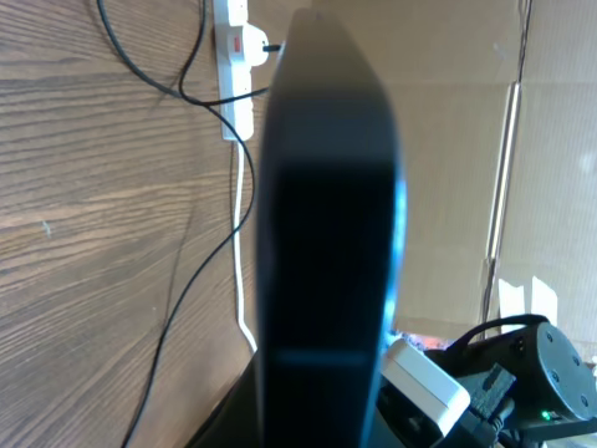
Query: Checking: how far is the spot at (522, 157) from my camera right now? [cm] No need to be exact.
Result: about 86 centimeters
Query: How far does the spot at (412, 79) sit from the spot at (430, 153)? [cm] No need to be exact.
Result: about 17 centimeters
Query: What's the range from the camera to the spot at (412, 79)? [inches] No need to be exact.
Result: about 35 inches
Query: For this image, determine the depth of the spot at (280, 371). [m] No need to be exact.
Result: about 0.05 meters
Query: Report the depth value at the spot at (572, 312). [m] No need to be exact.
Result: about 0.90 meters
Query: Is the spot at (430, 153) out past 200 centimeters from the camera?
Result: no
